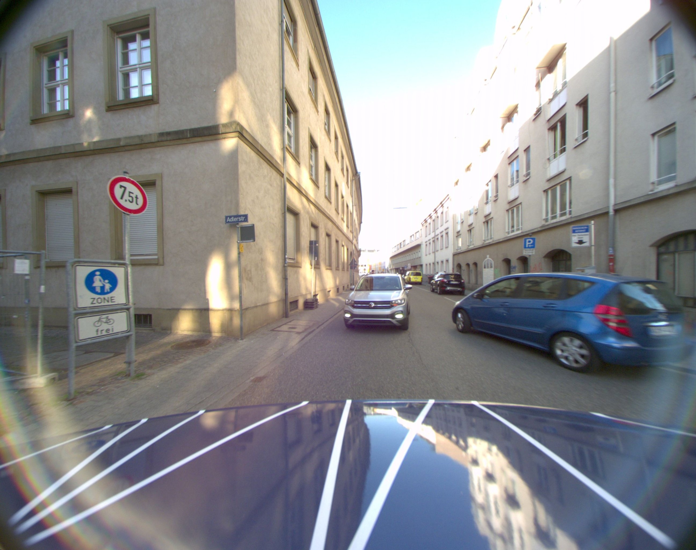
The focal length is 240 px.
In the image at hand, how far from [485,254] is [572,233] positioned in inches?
374

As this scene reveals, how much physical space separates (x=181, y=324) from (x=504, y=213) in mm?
16740

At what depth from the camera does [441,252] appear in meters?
30.4

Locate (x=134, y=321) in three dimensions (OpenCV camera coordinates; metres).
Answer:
(-5.85, 1.18, 6.64)

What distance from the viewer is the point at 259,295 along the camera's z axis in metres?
6.95

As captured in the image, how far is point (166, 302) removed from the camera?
6360 millimetres

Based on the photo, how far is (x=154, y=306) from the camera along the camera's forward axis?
6.41m

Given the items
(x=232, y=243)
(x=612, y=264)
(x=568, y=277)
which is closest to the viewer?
(x=232, y=243)

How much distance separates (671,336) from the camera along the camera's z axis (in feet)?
10.2

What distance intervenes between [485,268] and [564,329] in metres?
15.5

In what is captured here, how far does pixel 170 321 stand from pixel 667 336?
30.2ft

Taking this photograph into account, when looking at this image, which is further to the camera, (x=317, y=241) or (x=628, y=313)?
(x=317, y=241)

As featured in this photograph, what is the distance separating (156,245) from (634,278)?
13282 mm

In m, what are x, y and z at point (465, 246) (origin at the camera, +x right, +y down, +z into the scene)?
(10.35, -2.73, 21.77)

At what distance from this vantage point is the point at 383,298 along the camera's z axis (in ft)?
21.9

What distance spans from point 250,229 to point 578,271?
11374 millimetres

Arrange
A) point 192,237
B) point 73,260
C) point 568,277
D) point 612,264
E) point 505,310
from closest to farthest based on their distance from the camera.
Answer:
point 505,310, point 192,237, point 73,260, point 612,264, point 568,277

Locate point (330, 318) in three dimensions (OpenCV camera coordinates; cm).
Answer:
(-72, 154, 926)

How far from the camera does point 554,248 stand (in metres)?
10.4

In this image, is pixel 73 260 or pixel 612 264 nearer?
pixel 73 260

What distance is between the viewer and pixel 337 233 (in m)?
17.8

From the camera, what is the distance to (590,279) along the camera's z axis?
8.01 metres

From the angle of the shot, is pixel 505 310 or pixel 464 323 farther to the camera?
pixel 464 323
